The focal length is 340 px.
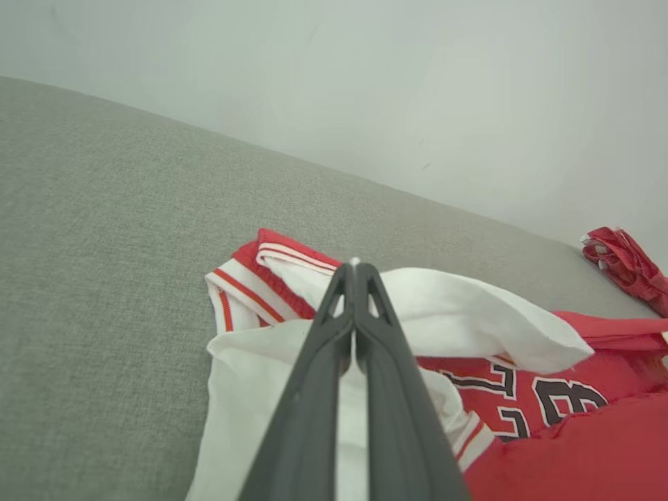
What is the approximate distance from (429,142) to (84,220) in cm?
51.3

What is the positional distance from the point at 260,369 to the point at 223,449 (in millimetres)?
35

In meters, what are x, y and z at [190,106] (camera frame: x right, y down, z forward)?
(-0.207, -0.208, 0.485)

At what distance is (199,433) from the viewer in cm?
13.7

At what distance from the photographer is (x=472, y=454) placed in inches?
6.30

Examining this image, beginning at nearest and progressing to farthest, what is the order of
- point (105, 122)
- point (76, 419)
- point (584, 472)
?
point (76, 419) < point (584, 472) < point (105, 122)

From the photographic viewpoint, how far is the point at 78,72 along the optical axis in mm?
440

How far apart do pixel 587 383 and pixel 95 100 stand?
1.652 feet

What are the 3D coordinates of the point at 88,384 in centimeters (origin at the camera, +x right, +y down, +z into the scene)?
(-9.7, 5.3, 13.5)

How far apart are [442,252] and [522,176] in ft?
1.42

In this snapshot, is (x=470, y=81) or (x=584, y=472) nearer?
(x=584, y=472)

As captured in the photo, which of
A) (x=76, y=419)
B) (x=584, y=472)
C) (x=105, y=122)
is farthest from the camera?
(x=105, y=122)

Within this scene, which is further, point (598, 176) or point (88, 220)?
point (598, 176)

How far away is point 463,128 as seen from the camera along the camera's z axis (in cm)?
56.2

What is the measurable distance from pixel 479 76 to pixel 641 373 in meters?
0.45

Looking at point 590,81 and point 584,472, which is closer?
point 584,472

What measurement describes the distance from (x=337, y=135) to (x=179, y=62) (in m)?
0.24

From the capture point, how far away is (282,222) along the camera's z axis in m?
0.26

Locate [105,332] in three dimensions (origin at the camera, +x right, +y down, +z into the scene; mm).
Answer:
(-101, 37, 152)

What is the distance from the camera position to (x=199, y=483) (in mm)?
120

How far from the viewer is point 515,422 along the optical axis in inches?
7.72

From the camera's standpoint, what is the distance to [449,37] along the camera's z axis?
0.48 meters

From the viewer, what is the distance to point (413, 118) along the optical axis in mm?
541
